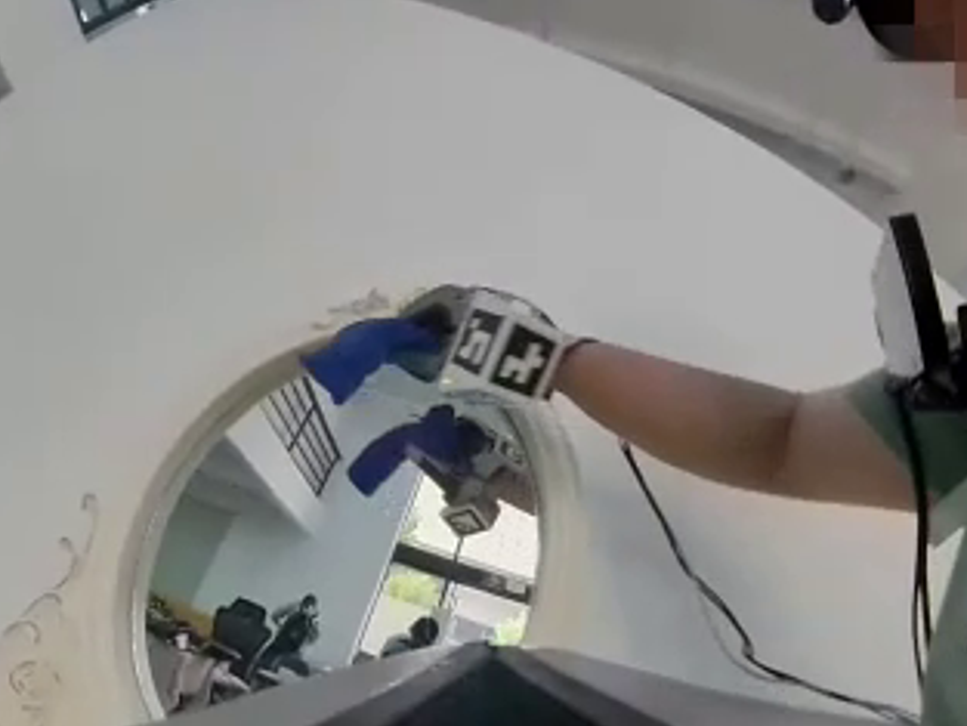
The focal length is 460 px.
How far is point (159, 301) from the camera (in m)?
0.66
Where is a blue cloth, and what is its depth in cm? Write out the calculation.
Position in the image: (375, 344)
Edges: (315, 380), (419, 326)
Apparent size = √((419 - 315)² + (380 - 326)²) = 117 px
True size ≈ 11.8 cm
Depth = focal length × true size / apparent size = 460 × 11.8 / 117 = 46.4 cm
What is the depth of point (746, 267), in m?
0.82
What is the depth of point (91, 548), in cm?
43.4
